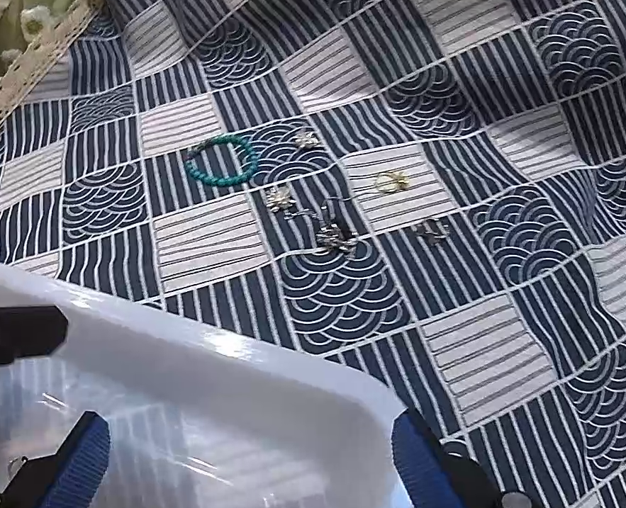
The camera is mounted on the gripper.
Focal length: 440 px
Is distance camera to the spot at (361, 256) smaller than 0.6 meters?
Yes
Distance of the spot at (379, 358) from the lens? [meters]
0.252 meters
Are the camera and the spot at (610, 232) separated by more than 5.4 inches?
Yes
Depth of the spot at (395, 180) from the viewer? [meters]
0.336 meters
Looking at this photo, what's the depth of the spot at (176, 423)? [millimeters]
225 millimeters
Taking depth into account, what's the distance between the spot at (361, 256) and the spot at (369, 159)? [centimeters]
9.4 centimeters
